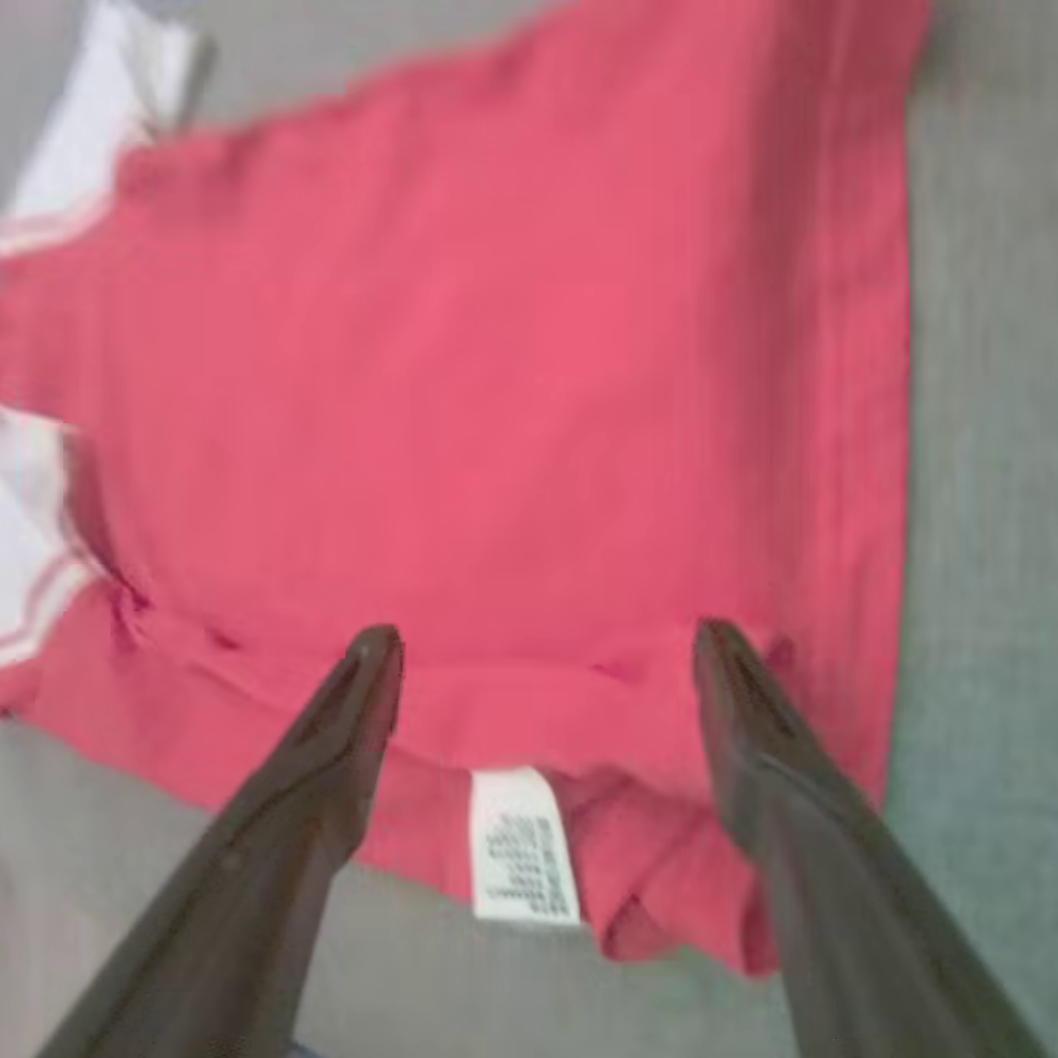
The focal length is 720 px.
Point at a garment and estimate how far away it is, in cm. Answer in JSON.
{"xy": [475, 368], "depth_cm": 19.2}
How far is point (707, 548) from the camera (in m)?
0.16
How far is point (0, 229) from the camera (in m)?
0.35
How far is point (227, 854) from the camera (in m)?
0.07
